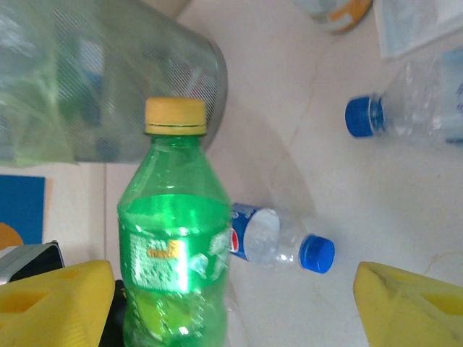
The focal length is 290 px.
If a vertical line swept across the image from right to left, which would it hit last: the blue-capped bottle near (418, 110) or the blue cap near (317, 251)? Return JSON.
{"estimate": "the blue cap"}
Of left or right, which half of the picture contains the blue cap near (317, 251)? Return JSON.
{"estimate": "right"}
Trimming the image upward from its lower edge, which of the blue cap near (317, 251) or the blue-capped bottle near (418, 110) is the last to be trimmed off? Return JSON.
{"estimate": "the blue-capped bottle"}
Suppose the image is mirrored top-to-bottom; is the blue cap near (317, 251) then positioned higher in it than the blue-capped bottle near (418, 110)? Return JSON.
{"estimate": "yes"}
